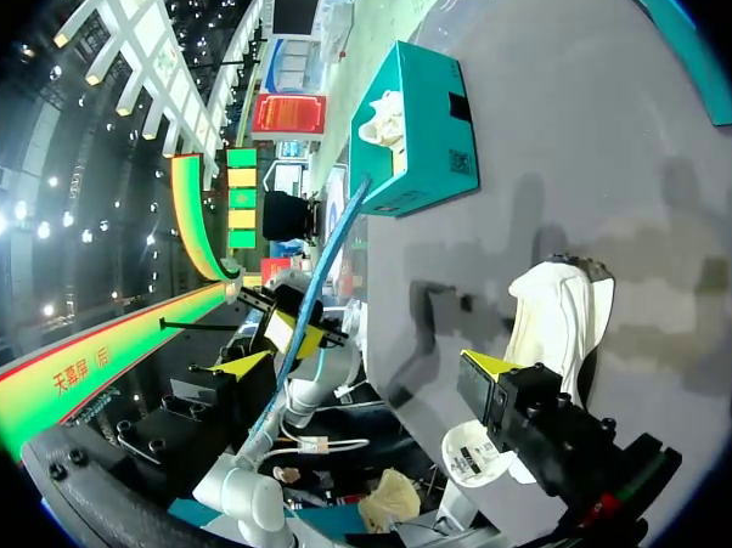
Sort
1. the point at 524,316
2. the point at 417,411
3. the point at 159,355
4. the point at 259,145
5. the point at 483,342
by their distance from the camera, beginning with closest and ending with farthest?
the point at 524,316 < the point at 483,342 < the point at 417,411 < the point at 159,355 < the point at 259,145

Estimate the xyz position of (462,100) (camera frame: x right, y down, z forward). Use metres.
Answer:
(0.180, -0.321, 0.374)

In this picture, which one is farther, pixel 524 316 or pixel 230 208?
pixel 230 208

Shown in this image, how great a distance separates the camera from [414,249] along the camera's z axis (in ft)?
2.084

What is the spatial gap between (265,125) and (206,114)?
2.441 m

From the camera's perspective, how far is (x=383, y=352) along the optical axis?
2.769 feet

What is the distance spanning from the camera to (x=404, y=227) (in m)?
0.686

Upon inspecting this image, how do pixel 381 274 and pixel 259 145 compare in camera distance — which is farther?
pixel 259 145

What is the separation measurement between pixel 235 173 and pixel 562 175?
28.236 ft

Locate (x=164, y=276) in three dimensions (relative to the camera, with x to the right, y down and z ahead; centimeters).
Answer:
(-602.9, 14.0, 601.2)

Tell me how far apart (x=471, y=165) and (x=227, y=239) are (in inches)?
336.17

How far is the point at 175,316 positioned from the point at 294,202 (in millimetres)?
5088

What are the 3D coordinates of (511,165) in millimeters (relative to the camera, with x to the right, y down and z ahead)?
(216, -158, 314)

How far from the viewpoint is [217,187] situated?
6.928 m

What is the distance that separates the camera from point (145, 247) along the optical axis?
512.5 centimetres

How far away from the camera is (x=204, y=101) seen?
583.0 centimetres

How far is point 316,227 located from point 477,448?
7347 millimetres

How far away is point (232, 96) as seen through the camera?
641.5 centimetres

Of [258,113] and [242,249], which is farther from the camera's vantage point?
[242,249]

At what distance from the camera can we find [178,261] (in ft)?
21.695

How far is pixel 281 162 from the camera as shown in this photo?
714.4 cm

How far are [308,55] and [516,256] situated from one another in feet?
27.910

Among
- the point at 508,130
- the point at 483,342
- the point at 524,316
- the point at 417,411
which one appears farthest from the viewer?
the point at 417,411
